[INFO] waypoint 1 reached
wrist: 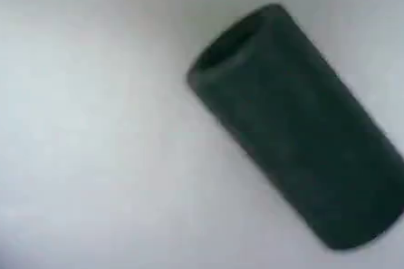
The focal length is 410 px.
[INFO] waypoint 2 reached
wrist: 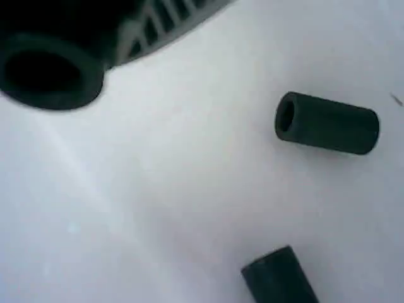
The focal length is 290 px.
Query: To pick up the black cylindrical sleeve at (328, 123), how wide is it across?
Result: The span of the black cylindrical sleeve at (328, 123) from edge to edge is 0.019 meters.
